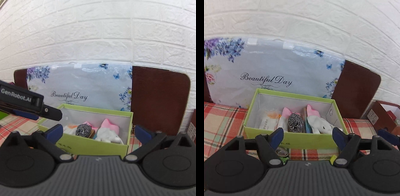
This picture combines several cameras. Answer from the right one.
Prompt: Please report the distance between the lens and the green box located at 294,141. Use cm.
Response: 27.8 centimetres

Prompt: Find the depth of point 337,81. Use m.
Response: 0.375 metres

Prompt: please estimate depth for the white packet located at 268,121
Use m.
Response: 0.340 metres

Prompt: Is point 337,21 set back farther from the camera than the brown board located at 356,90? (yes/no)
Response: no

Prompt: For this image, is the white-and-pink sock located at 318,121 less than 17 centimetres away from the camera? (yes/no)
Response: no

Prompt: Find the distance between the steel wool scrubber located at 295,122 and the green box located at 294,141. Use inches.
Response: 2.2 inches

